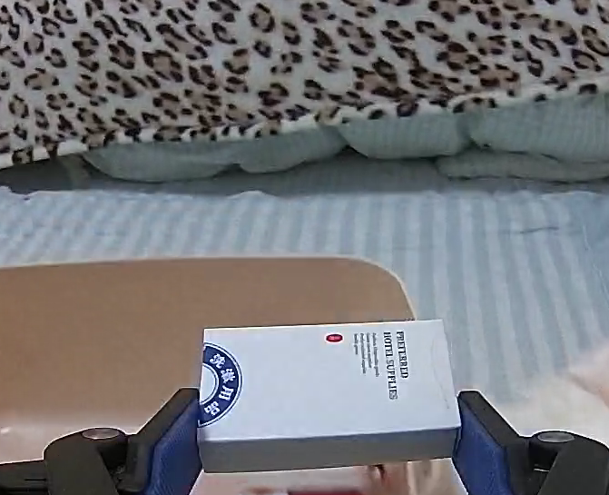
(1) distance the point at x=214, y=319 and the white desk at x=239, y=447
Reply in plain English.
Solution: I don't see any white desk in this image.
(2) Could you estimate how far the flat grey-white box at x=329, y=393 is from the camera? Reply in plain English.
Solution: 13.2 cm.
